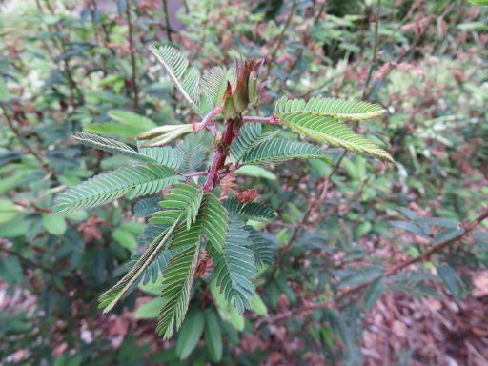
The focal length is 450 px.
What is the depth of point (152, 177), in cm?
15.4
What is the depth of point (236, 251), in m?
0.153
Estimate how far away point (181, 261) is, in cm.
14.3
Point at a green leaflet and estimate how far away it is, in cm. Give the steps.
Location: (169, 216)
Edge pixels: (104, 312), (196, 186)
Size in the image = √((196 − 104)² + (312 − 186)²) = 156 px
True size ≈ 5.0 cm
Depth = focal length × true size ÷ size in the image = 450 × 5.0 ÷ 156 = 14.4 cm
